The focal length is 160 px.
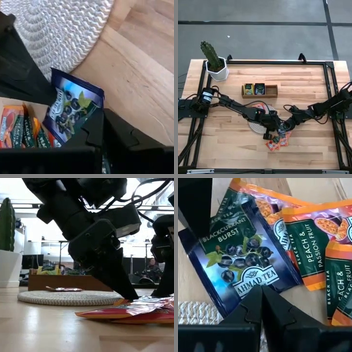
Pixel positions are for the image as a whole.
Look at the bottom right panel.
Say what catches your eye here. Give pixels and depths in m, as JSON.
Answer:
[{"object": "dark blue-black tea sachet", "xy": [238, 265], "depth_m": 0.106}]

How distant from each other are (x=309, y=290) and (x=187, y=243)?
92 millimetres

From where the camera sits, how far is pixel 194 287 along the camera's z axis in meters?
0.10

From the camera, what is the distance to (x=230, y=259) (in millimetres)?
107

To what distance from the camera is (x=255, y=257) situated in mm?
110

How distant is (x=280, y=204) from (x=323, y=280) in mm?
67

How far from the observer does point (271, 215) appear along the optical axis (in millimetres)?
122

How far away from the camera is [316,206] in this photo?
0.13m

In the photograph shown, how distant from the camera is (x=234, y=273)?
0.10 meters

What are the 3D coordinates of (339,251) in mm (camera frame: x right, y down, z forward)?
(54, -10, 119)

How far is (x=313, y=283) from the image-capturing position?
0.11 metres

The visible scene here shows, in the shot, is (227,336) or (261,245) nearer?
(227,336)

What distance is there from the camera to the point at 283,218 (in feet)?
0.40

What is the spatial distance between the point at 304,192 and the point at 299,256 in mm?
64

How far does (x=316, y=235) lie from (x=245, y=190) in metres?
0.07

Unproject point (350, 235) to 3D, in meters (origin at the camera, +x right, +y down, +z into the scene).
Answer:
(0.065, -0.022, 0.125)

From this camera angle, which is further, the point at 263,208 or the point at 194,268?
the point at 263,208
